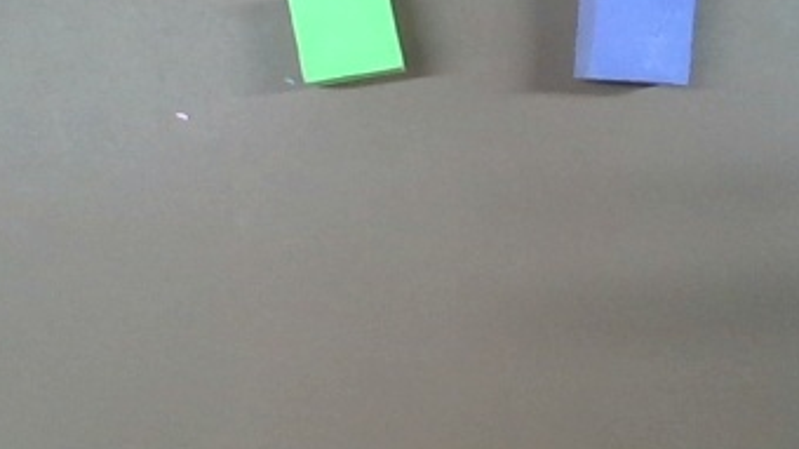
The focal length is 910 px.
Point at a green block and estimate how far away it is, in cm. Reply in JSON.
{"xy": [341, 12], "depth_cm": 53.8}
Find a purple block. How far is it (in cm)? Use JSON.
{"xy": [633, 17], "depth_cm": 53.7}
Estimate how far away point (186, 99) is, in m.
0.607
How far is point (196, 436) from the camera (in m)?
0.630
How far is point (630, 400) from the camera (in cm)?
62.0
